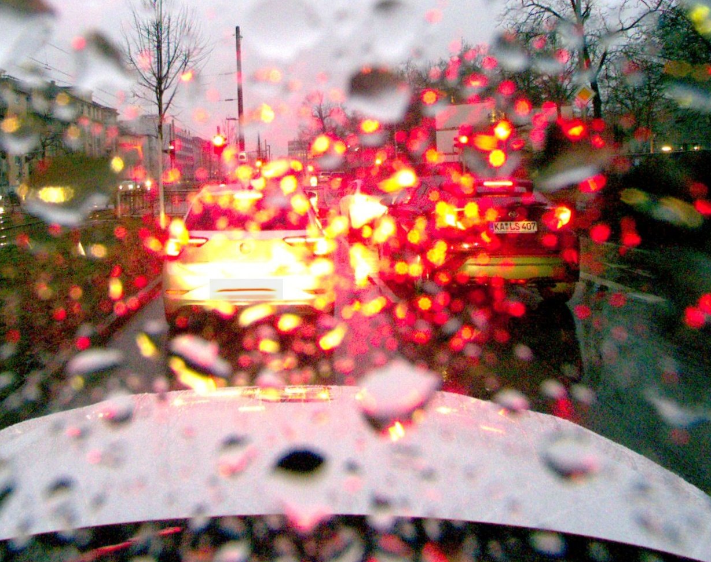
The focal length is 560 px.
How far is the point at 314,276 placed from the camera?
5326 millimetres

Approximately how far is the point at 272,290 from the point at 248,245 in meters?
0.46

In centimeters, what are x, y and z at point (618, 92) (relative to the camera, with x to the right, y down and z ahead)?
(632, -456, 1409)

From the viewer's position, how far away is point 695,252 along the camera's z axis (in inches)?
409

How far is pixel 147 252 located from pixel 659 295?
7.96m

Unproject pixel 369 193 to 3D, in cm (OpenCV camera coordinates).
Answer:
(30, -213, 1385)

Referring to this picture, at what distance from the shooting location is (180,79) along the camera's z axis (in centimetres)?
1339

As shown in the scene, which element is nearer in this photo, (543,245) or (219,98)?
(543,245)

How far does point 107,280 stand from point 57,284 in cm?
65

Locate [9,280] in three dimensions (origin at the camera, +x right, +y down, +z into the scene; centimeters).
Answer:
(-499, 3, 763)

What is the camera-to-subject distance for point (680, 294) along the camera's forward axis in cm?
761

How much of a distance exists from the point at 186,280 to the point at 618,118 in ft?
41.6

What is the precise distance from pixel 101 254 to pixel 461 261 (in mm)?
6947

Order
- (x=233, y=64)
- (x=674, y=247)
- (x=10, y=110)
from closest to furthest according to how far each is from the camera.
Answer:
(x=674, y=247), (x=233, y=64), (x=10, y=110)

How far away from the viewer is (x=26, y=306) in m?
6.05

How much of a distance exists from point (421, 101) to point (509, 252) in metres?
75.2

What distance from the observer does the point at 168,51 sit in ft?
41.2

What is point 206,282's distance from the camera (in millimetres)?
5165

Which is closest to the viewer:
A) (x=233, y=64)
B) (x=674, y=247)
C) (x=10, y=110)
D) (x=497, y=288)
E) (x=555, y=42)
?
(x=497, y=288)

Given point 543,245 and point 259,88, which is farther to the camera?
point 259,88

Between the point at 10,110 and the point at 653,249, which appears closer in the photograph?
the point at 653,249

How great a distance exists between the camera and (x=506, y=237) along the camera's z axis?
20.9 ft

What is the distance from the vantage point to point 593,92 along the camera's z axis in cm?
1428
